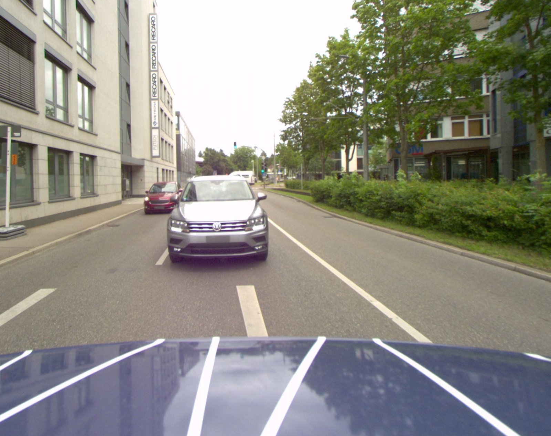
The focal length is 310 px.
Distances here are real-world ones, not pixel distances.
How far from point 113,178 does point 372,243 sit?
1457cm

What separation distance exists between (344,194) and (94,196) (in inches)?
474

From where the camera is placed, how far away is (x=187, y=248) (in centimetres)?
496

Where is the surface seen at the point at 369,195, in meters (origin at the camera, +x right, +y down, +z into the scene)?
(3.18, -0.86, 12.00)

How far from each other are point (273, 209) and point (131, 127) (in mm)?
15594

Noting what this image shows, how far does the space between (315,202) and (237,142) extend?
25.3 metres

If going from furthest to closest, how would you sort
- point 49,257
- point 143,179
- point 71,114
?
1. point 143,179
2. point 71,114
3. point 49,257

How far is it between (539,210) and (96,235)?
10.7 meters

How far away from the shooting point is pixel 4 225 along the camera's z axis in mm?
7204

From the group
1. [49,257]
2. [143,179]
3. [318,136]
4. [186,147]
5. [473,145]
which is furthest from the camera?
[186,147]

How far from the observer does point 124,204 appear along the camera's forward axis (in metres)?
18.8

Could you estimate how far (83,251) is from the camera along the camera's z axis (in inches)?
285

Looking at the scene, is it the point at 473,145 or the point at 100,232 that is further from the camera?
the point at 473,145

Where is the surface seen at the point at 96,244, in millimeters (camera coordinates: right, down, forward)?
(-5066, 761, 8165)

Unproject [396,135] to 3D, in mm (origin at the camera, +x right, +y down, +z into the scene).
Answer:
(7350, -5331, 21153)

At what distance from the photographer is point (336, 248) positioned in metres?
8.04

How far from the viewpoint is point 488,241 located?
745cm

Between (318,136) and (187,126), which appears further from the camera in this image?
(187,126)

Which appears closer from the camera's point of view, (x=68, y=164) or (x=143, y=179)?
(x=68, y=164)

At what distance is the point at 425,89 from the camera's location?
19690 millimetres

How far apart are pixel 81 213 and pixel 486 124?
3005 cm

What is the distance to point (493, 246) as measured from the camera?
24.2 feet

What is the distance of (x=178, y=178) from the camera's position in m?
52.1
